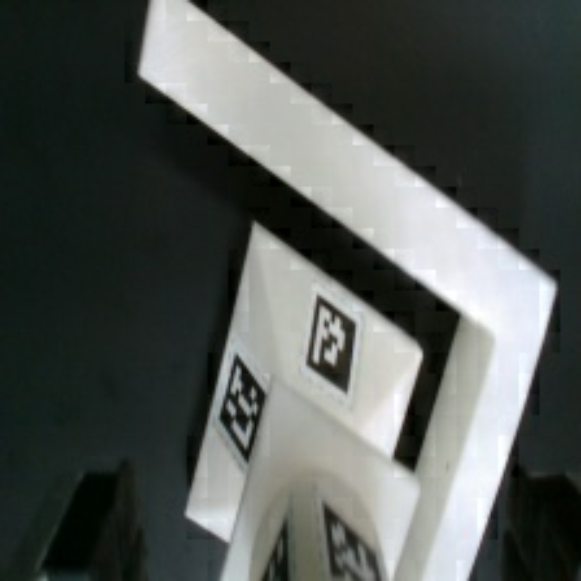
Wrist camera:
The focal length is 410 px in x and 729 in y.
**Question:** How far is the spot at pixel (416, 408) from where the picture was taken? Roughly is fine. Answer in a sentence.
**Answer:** In camera coordinates, the spot at pixel (416, 408) has a depth of 21 cm.

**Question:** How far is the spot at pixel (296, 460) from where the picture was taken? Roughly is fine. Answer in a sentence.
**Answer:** In camera coordinates, the spot at pixel (296, 460) has a depth of 14 cm.

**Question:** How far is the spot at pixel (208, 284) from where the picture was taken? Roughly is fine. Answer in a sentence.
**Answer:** In camera coordinates, the spot at pixel (208, 284) has a depth of 19 cm.

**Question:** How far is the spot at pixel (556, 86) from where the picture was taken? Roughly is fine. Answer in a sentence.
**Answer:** In camera coordinates, the spot at pixel (556, 86) has a depth of 19 cm.

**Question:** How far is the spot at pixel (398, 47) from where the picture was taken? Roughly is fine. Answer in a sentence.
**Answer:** In camera coordinates, the spot at pixel (398, 47) has a depth of 18 cm.

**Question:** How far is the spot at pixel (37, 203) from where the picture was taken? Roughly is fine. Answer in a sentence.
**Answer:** In camera coordinates, the spot at pixel (37, 203) has a depth of 19 cm.

